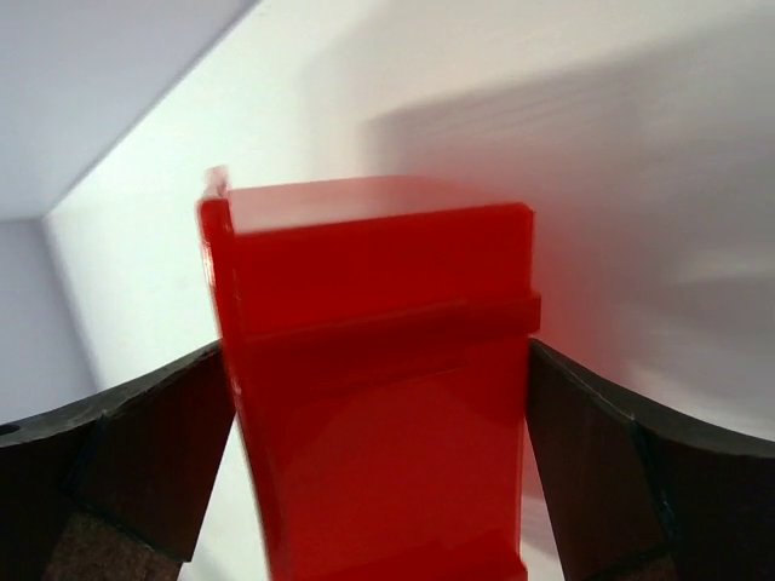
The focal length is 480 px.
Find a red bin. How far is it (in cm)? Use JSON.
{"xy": [378, 305], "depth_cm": 11.4}
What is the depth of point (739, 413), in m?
0.136
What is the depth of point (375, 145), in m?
0.211
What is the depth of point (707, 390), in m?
0.141
